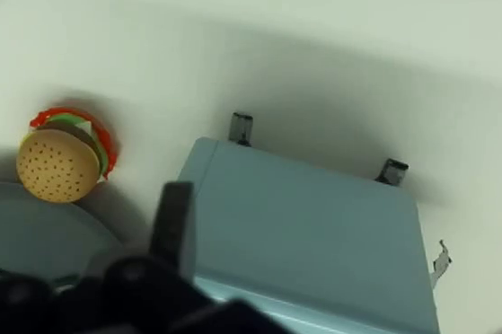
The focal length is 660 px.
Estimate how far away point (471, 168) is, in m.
0.546
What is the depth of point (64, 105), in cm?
57.4
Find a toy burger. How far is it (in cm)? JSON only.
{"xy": [65, 160], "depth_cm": 52.8}
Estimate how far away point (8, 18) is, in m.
0.547
